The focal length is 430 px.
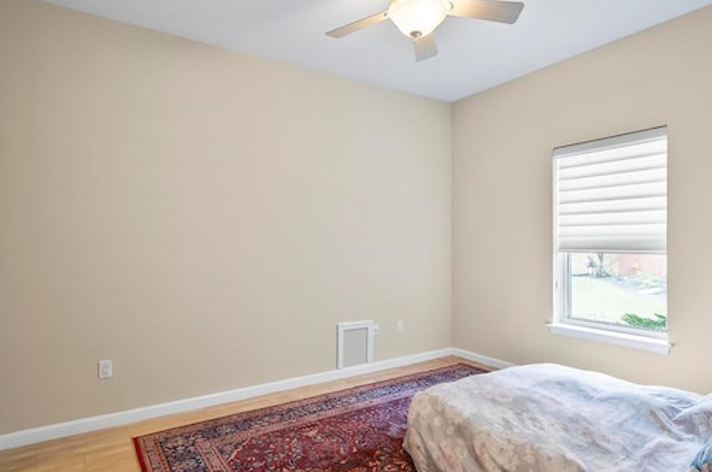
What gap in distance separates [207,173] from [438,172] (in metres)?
2.45

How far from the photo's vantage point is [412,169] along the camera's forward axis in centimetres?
446

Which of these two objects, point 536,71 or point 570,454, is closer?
point 570,454

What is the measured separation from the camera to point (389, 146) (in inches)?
170

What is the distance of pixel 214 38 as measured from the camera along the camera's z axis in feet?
10.8

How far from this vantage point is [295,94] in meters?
3.74

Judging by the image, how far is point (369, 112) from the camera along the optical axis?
165 inches

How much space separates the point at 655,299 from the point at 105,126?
414 cm

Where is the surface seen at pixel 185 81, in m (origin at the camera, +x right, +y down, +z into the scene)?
(-1.27, -1.14, 3.25)

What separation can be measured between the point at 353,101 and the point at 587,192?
2.21 meters

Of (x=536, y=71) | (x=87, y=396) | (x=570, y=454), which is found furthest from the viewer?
(x=536, y=71)

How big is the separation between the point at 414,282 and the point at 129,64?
3.09m

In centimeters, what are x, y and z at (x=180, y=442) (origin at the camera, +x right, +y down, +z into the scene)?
(-108, 128, 261)

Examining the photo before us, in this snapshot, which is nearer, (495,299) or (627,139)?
(627,139)

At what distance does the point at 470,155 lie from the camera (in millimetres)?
4565

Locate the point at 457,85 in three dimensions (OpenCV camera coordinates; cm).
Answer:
(99, -146, 426)

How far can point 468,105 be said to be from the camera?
15.0 feet

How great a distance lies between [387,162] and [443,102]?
1.05 meters

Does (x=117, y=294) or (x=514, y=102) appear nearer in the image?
(x=117, y=294)

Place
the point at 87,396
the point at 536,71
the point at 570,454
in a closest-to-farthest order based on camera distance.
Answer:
the point at 570,454 < the point at 87,396 < the point at 536,71

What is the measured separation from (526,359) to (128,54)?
4.09 meters

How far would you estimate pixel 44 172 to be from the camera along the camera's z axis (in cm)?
275

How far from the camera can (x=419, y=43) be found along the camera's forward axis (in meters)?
2.70
